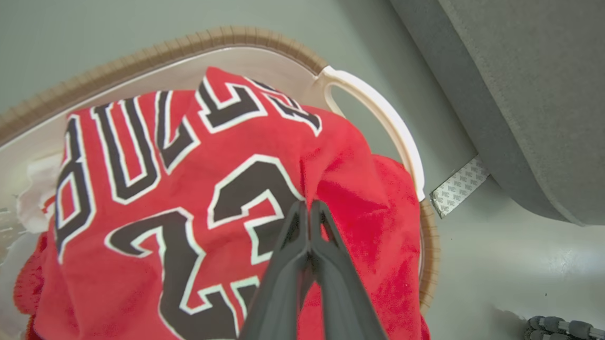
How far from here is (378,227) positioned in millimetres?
130

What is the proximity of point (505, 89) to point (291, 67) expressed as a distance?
24.6cm

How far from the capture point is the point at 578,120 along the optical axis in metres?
0.233

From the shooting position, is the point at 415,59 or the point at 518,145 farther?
the point at 415,59

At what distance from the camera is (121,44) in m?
0.293

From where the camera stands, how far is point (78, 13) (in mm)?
285

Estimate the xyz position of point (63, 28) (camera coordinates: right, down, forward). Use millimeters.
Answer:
(-261, -155, 277)

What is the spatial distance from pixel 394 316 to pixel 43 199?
9.16 inches

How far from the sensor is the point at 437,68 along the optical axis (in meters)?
0.339

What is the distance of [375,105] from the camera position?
156mm

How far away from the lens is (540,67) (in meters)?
0.242

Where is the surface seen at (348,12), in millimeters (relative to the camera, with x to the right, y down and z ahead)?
(71, -246, 413)

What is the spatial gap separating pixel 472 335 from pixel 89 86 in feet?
1.565

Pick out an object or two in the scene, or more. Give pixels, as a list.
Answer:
- red jersey [151, 198]

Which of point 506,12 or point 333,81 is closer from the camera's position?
point 333,81

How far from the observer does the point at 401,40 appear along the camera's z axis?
425 millimetres

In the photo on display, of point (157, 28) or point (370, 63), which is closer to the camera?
point (157, 28)

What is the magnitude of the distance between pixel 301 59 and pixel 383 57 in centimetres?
27.8
